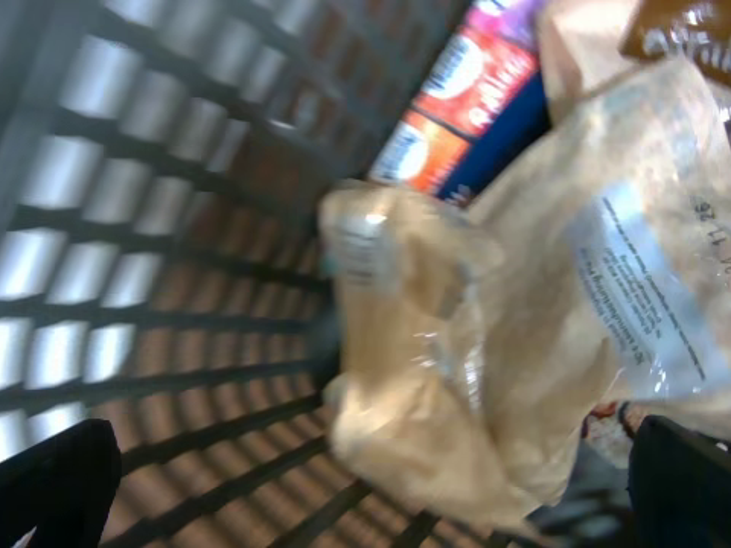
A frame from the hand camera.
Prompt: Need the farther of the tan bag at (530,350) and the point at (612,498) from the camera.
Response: the point at (612,498)

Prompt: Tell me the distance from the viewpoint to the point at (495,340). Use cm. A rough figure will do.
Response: 22 centimetres

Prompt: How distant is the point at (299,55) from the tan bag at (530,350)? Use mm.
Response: 171 millimetres

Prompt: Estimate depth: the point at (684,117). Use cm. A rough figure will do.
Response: 19 centimetres

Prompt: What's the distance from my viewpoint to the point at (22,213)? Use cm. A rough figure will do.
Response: 17 centimetres

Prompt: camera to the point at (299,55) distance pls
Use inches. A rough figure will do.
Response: 9 inches

